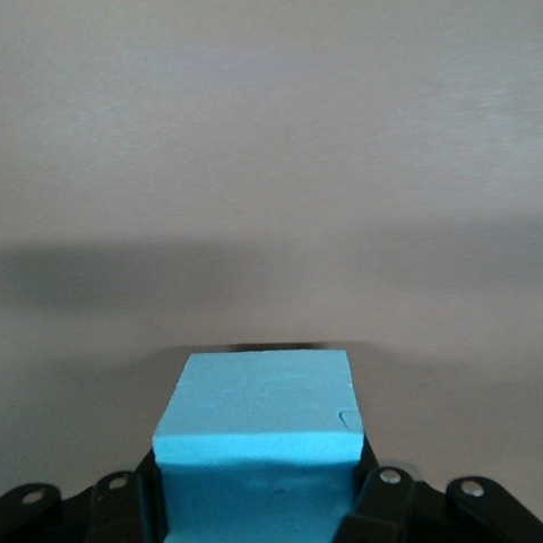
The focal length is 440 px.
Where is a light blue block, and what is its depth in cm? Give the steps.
Position in the image: (258, 438)
Edges: (153, 446), (361, 446)
Size in pixels = 361 - 153 = 208 px
Real size ≈ 5.7 cm
Depth = focal length * real size / size in pixels = 440 * 5.7 / 208 = 12.1 cm
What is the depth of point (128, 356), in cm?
20.4
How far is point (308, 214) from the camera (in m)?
0.187
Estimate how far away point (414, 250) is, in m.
0.187
